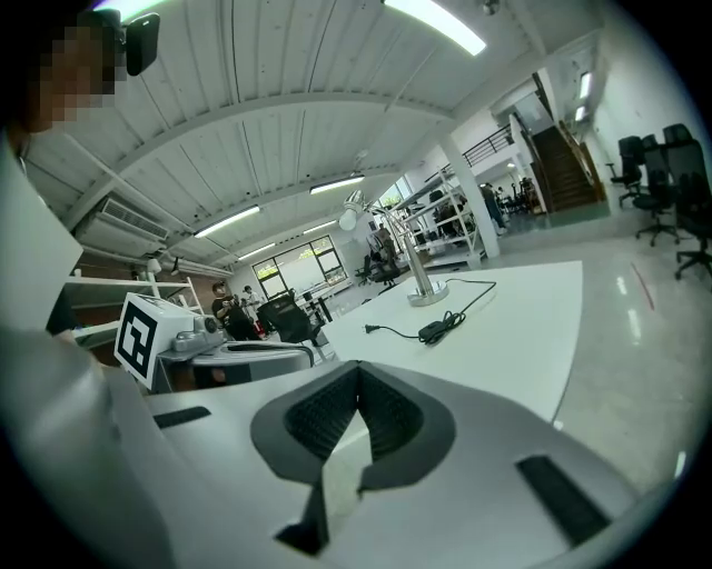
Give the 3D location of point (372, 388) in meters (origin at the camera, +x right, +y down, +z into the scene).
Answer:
(0.009, 0.062, 0.087)

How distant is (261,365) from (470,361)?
11.82 inches

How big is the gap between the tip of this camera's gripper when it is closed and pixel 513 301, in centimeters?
42.6

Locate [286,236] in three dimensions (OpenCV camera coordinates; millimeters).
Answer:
(-1999, -1279, 4495)

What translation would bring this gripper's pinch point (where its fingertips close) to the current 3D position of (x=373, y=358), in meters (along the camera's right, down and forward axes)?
(0.046, 0.131, 0.272)

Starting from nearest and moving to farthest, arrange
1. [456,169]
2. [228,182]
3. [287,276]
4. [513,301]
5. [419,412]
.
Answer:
[419,412], [513,301], [228,182], [456,169], [287,276]

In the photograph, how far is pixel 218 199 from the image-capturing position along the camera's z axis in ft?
7.127

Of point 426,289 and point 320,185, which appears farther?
point 320,185

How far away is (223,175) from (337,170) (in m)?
2.128

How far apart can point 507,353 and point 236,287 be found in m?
5.532

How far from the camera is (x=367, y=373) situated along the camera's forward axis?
0.091m

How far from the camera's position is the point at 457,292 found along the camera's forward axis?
50.1 cm

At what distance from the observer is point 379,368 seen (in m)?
0.094

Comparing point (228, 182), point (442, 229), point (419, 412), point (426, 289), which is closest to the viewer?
point (419, 412)

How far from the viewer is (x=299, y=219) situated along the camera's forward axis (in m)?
4.359

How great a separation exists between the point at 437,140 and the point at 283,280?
4.918 meters

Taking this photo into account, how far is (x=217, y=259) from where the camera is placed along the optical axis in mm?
3860

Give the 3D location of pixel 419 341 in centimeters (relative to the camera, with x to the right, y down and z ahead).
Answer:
(13.4, 12.9, 33.4)

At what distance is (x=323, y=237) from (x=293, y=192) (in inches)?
71.63

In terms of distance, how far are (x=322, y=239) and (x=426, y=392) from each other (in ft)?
15.933

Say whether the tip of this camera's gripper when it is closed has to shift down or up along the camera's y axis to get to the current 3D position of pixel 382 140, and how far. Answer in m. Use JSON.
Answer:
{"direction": "up", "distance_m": 2.633}

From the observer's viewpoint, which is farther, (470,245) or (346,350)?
(470,245)

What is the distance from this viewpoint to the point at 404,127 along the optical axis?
228.5 centimetres

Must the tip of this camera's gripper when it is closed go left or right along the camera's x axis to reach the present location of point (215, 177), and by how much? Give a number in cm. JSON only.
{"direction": "left", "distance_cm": 196.8}

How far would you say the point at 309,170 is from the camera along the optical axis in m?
2.709

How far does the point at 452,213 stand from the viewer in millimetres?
2972

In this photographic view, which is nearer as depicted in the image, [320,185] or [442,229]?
[320,185]
